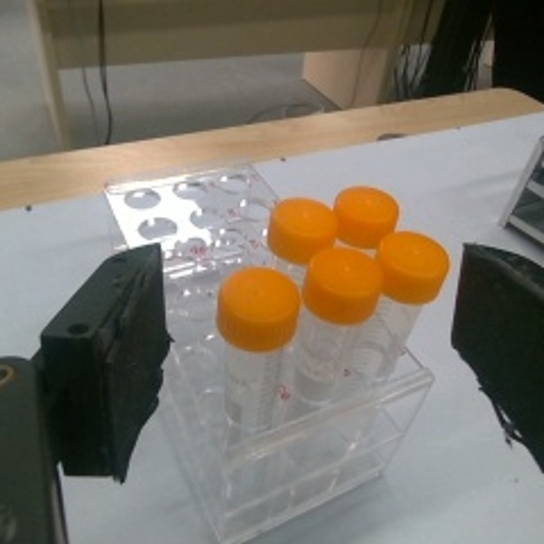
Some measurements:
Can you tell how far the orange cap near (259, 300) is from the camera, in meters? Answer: 0.123 m, roughly.
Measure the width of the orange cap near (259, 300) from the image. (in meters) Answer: Maybe 0.020 m.
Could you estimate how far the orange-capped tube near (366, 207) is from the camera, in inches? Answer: That's 6.1 in.
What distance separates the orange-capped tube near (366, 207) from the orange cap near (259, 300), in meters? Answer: Around 0.054 m, point to point.
